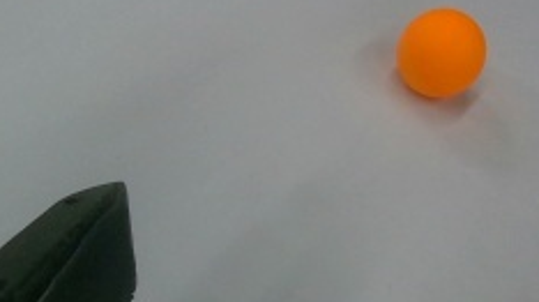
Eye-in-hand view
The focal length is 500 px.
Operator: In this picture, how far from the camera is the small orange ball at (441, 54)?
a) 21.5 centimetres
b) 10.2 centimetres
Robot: a
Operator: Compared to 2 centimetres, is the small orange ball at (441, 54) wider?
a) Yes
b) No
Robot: a
